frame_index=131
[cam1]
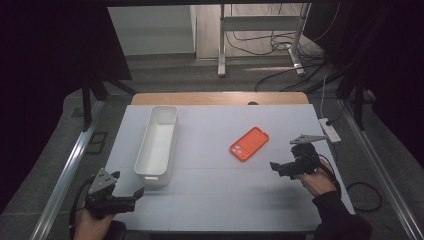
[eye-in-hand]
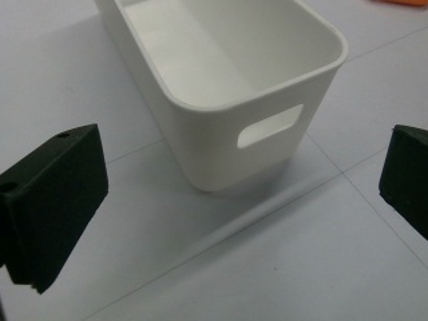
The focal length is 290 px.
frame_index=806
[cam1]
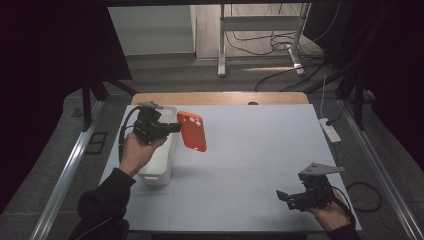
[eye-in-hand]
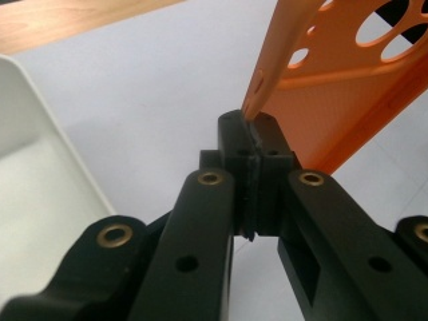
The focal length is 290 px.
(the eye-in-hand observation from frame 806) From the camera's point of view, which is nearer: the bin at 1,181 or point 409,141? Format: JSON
{"estimate": "bin at 1,181"}

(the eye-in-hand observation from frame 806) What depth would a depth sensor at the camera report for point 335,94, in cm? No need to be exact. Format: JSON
{"estimate_cm": 13}

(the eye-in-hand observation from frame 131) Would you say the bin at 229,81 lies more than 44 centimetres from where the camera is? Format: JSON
{"estimate": false}

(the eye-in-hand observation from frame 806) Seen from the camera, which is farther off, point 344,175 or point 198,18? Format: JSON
{"estimate": "point 198,18"}

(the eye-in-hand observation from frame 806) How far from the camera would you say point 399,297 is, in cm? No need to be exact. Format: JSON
{"estimate_cm": 5}

